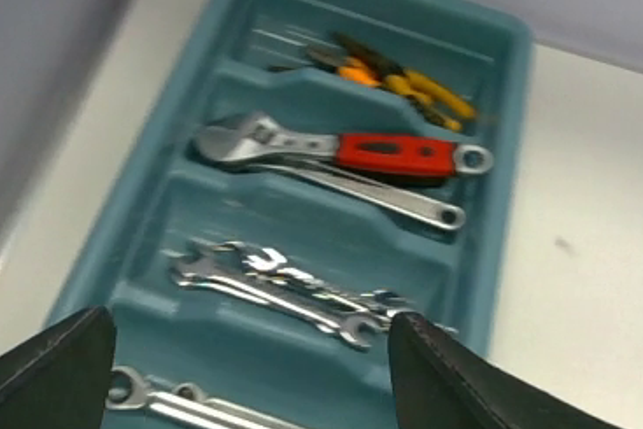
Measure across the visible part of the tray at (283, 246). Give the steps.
Actual span ≈ 29.3 cm
Opposite edges: (110, 199), (493, 304)
Span in the image = √((493 − 110)² + (304 − 199)²) = 397 px
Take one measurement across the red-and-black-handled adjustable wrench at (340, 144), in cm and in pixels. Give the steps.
Actual span ≈ 25.0 cm
Opposite edges: (197, 136), (490, 154)
Span in the image = √((490 − 197)² + (154 − 136)²) = 294 px
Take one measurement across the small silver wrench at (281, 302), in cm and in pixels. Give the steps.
Actual span ≈ 17.1 cm
Opposite edges: (175, 259), (365, 336)
Span in the image = √((365 − 175)² + (336 − 259)²) = 205 px
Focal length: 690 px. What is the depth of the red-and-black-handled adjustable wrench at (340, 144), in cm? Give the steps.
Depth = focal length × actual span / span in the image = 690 × 25.0 / 294 = 58.7 cm
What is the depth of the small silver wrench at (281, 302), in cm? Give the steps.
Depth = focal length × actual span / span in the image = 690 × 17.1 / 205 = 57.6 cm
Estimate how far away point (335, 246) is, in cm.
58.0
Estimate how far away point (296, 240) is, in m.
0.59
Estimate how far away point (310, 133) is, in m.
0.64
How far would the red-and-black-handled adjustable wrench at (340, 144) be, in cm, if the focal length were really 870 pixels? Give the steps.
Depth = focal length × actual span / span in the image = 870 × 25.0 / 294 = 74.0 cm
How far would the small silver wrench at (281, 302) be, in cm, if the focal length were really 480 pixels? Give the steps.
Depth = focal length × actual span / span in the image = 480 × 17.1 / 205 = 40.0 cm
